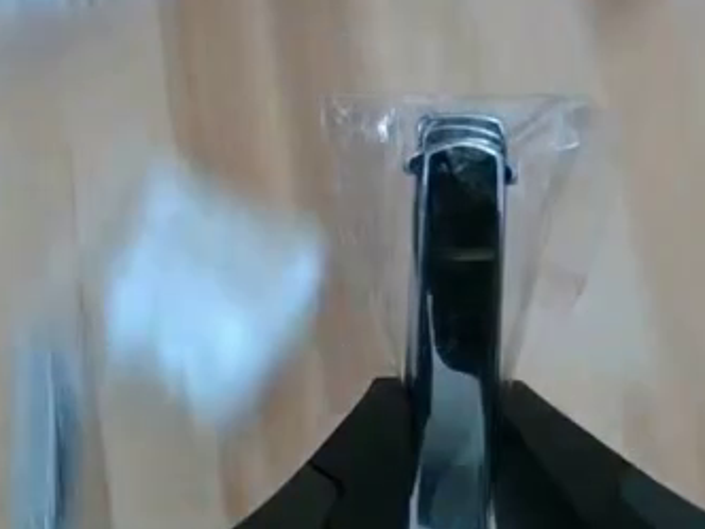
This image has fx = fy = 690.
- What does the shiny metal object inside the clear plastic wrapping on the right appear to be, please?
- A nail clipper
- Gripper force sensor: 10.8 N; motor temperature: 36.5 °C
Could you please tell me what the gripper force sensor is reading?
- The gripper force sensor is reading 10.8 N.
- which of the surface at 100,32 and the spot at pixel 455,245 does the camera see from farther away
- The surface at 100,32
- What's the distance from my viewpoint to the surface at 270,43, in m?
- 0.289 meters
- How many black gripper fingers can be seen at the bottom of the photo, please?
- There are two black gripper fingers.
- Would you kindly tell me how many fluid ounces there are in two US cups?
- There are 16 US fluid ounces in two US cups.
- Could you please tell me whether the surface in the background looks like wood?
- Yes, it does.
